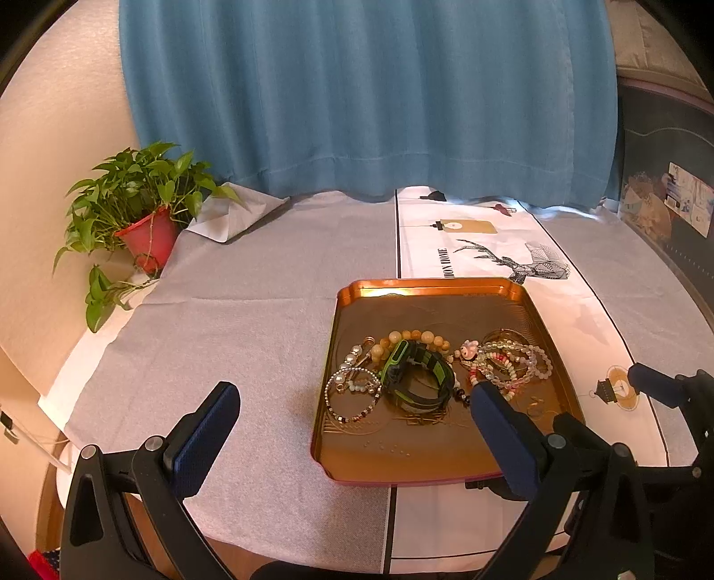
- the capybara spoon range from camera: not in this picture
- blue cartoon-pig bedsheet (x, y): not in the image
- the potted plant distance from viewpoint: 43 centimeters
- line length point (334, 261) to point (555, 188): 53 centimeters
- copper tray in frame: YES
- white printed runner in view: YES
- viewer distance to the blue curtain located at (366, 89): 44 centimeters
